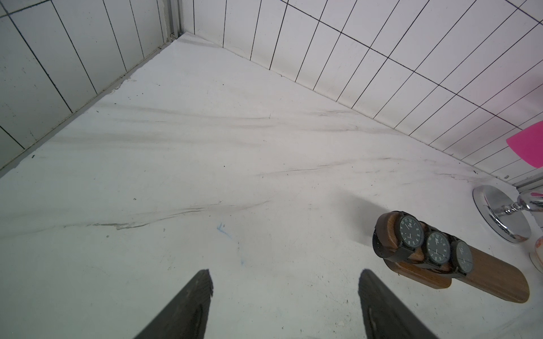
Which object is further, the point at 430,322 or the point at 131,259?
the point at 430,322

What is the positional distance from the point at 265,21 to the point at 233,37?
0.287 feet

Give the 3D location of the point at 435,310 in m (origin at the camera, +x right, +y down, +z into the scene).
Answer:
(0.250, 0.212, 0.307)

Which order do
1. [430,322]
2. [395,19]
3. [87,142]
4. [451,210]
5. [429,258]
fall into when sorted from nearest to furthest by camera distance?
[429,258] < [87,142] < [430,322] < [395,19] < [451,210]

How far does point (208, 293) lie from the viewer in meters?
0.092

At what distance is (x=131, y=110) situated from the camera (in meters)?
0.320

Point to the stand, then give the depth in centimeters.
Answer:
(497,278), 27.1 centimeters

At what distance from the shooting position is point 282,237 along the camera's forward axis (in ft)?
0.946

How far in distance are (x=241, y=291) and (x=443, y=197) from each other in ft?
1.644

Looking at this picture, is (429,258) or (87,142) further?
(87,142)

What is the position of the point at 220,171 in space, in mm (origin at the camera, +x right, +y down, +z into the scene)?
(-98, 1, 313)

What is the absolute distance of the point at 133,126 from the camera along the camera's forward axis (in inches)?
12.06

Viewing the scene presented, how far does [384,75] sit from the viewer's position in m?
0.470

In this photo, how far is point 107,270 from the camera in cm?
21.0

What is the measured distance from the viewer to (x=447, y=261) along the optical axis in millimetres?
257

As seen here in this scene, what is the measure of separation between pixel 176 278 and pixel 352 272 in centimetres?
24.8

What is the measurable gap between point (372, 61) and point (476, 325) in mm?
514

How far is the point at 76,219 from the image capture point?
224 mm
